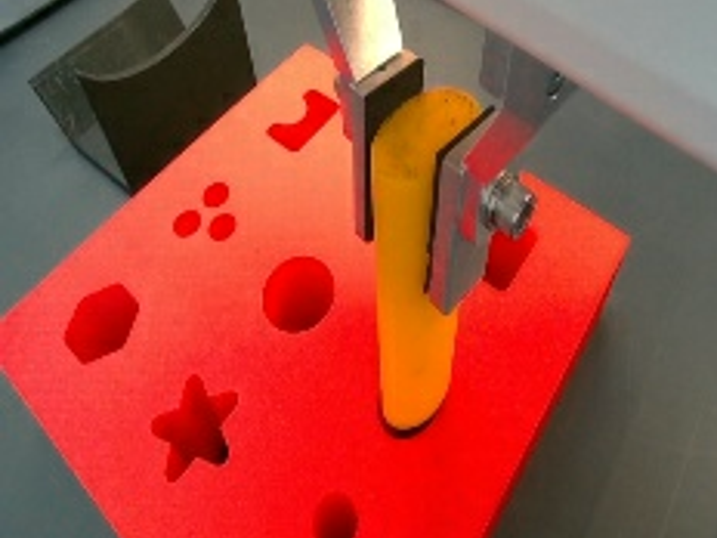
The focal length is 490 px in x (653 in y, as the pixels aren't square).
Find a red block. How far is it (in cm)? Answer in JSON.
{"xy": [227, 428], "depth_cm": 20.4}
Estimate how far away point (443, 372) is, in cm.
18.0
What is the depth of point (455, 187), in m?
0.111
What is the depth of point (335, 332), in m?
0.223
